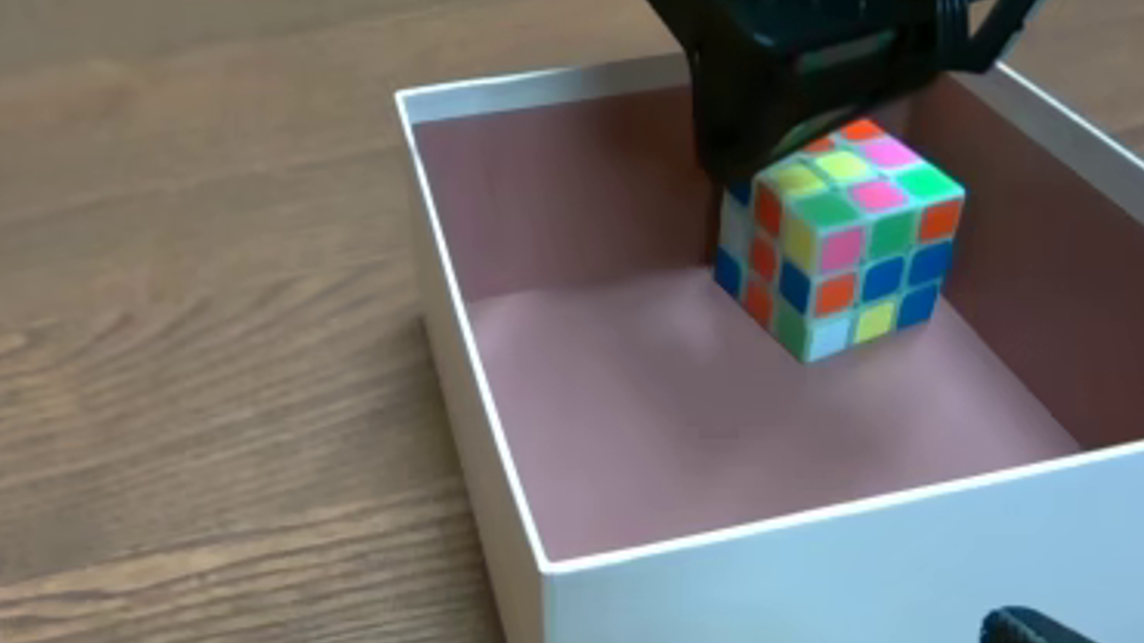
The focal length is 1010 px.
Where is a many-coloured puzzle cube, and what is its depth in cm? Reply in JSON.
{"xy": [842, 233], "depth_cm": 31.4}
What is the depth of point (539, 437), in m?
0.320
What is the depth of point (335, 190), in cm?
44.6
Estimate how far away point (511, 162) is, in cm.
33.8
